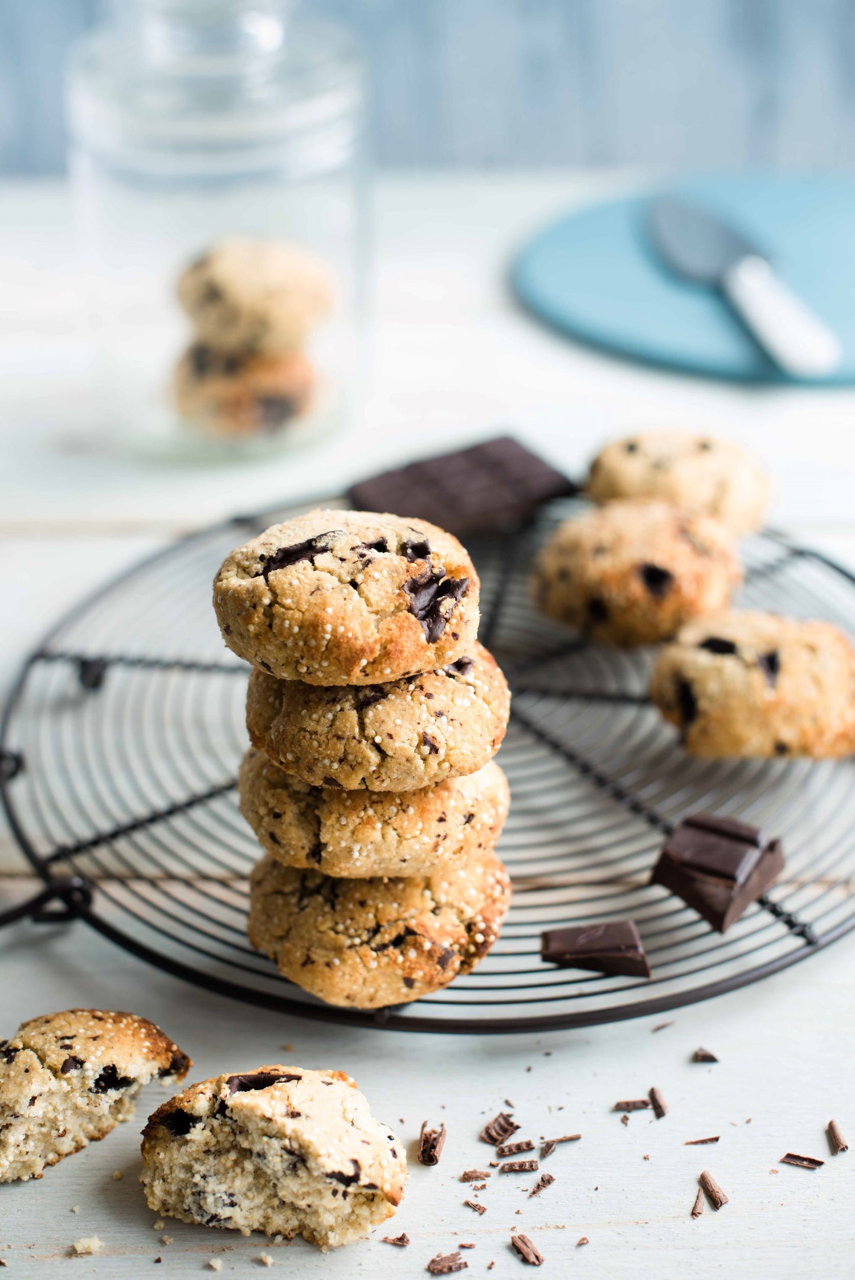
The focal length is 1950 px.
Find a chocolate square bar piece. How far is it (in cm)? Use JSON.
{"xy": [466, 487], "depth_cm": 61.9}
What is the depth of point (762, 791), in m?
0.53
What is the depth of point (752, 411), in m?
0.73
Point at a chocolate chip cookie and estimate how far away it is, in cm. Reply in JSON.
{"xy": [371, 821], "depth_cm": 42.7}
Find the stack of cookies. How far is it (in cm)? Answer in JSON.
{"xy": [367, 753], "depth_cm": 41.5}
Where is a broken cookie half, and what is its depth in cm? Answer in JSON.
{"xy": [273, 1156], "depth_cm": 40.3}
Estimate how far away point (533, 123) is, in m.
0.97
